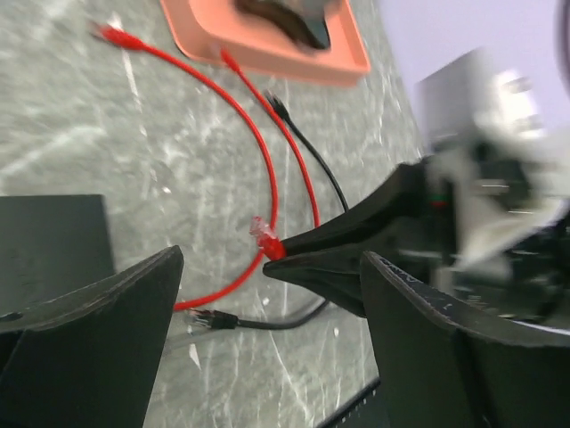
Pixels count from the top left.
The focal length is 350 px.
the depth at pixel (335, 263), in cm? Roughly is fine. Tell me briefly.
From the viewpoint of this photo, pixel (335, 263) is 20 cm away.

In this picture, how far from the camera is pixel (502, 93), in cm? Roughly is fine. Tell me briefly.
The distance from the camera to pixel (502, 93) is 11 cm.

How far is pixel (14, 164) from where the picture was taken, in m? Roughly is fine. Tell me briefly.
The range from the camera to pixel (14, 164) is 0.24 m.

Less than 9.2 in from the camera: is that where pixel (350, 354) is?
no

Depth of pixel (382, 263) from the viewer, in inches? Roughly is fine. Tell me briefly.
The estimated depth of pixel (382, 263) from the camera is 5 in.

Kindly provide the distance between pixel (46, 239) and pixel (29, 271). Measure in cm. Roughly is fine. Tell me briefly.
The real-world distance between pixel (46, 239) and pixel (29, 271) is approximately 2 cm.

